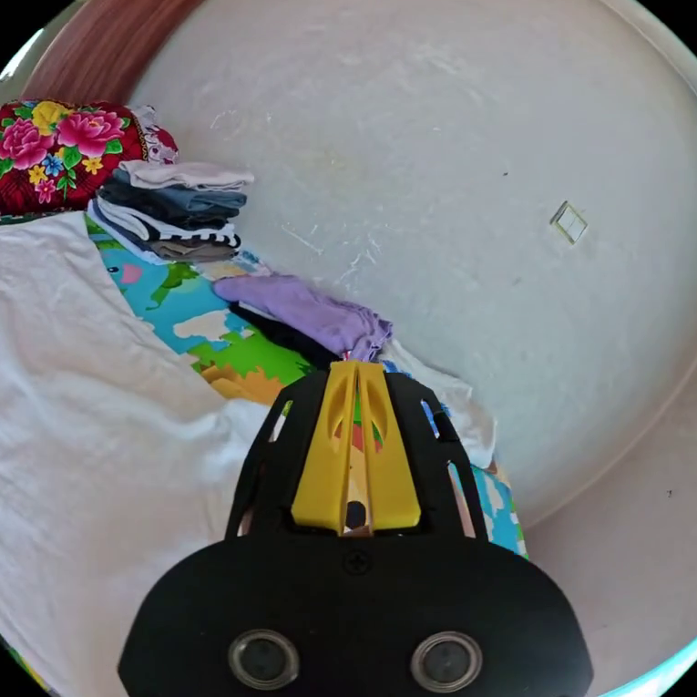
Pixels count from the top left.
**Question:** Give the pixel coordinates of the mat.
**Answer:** (189, 322)

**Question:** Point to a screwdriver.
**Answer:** screwdriver not found

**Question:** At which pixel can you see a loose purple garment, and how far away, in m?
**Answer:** (308, 308), 0.712 m

